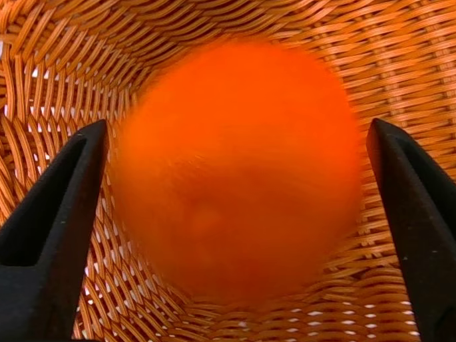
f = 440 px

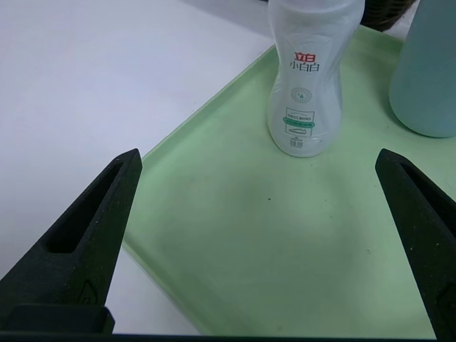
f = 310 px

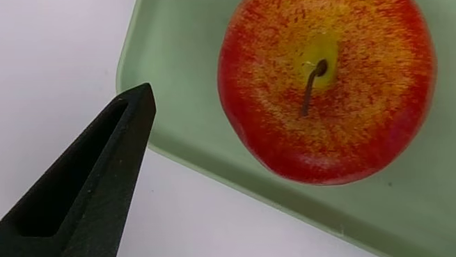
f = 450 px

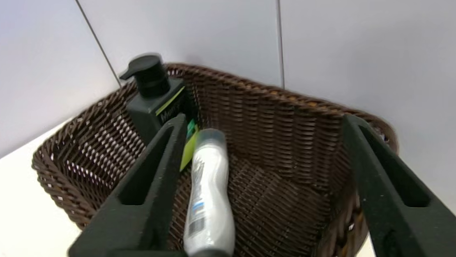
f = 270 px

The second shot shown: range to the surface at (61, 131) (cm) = 26.6
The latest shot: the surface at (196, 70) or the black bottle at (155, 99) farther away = surface at (196, 70)
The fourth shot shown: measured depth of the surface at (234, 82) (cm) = 29.4
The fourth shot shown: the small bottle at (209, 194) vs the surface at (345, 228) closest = surface at (345, 228)
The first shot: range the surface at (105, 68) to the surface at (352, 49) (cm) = 11.7
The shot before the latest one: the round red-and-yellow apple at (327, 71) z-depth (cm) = 14.2
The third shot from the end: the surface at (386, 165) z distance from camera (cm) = 12.1
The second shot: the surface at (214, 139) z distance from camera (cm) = 24.4
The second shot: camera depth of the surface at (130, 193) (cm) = 11.7
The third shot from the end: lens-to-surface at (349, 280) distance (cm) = 17.6
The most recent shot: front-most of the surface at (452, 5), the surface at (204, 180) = surface at (452, 5)
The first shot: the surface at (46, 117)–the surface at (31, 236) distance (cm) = 11.3
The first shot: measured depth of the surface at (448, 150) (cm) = 18.5
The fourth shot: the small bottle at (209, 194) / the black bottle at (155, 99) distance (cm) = 11.2
